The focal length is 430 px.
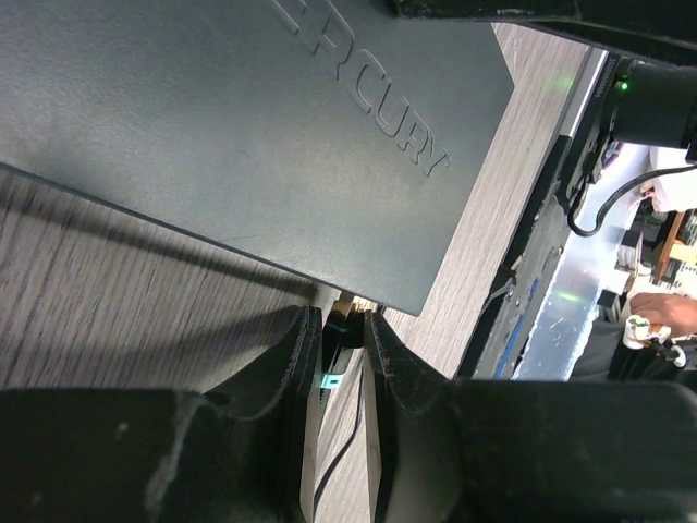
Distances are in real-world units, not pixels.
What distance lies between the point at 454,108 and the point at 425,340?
0.138 m

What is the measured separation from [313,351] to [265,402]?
3.4 cm

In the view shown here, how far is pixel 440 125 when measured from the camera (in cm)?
13.6

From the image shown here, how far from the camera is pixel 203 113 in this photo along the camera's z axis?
75 mm

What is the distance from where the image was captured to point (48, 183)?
61mm

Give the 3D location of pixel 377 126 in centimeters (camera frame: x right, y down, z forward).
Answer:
(0.7, -3.6, 11.3)

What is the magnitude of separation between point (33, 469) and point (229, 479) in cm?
1.7

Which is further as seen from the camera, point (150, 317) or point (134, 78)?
point (150, 317)

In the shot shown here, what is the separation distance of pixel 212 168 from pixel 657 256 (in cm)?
297.5

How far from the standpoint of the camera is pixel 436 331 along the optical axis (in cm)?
24.9

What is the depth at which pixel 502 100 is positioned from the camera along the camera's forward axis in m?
0.165

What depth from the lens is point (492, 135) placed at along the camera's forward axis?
166 mm

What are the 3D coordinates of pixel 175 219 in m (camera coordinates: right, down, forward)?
(-0.031, -0.008, 0.077)

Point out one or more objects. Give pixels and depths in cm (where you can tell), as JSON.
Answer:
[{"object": "plug", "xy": [347, 309], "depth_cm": 14.7}, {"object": "small green light", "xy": [327, 380]}]

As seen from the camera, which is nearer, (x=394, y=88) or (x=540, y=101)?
(x=394, y=88)

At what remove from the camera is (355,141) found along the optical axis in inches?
4.23

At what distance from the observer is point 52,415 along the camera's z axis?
0.032 meters

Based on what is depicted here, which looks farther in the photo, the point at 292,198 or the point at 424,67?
the point at 424,67
